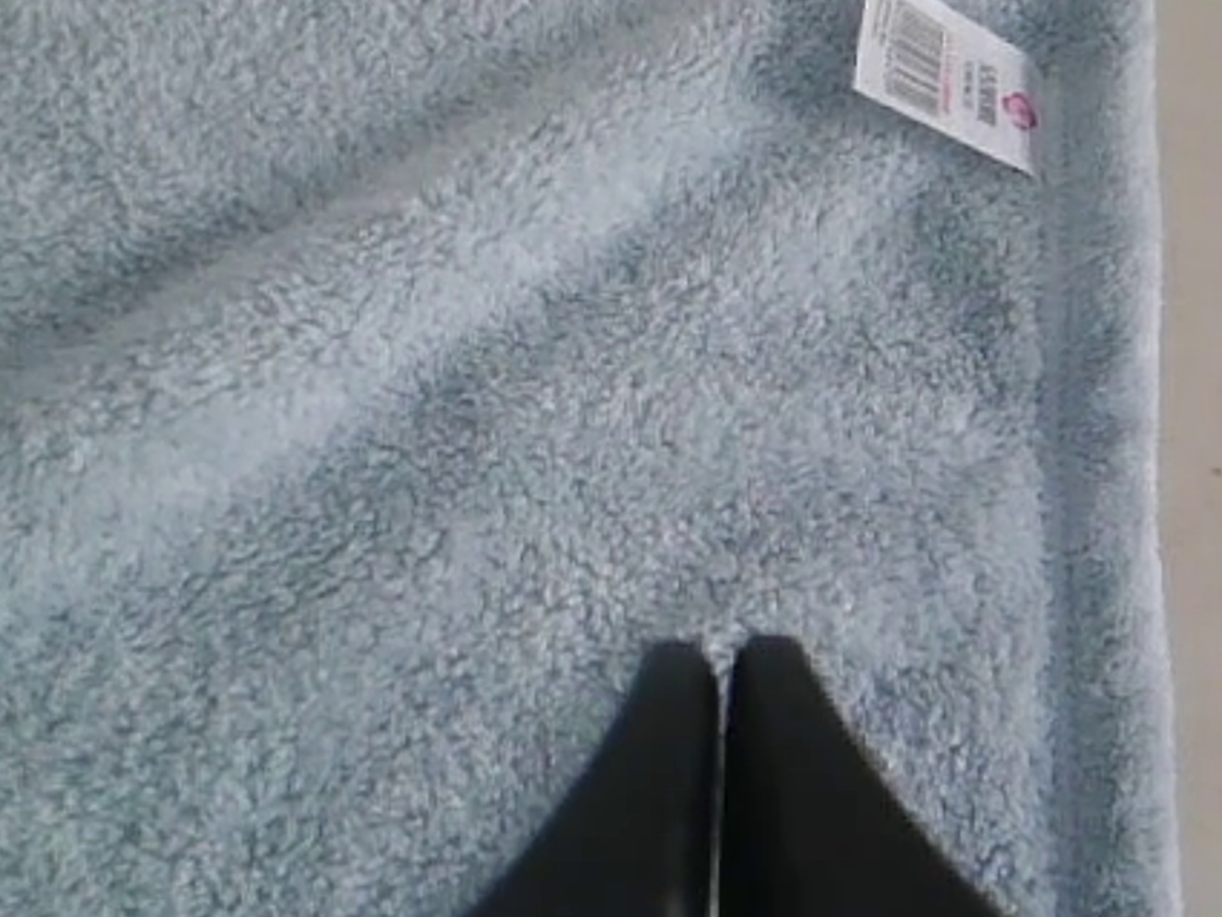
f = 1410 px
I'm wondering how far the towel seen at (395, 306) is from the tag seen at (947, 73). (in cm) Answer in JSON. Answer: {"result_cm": 11}
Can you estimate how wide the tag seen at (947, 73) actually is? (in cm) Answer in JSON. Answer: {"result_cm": 4}
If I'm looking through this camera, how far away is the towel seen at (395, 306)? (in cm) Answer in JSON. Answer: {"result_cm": 24}
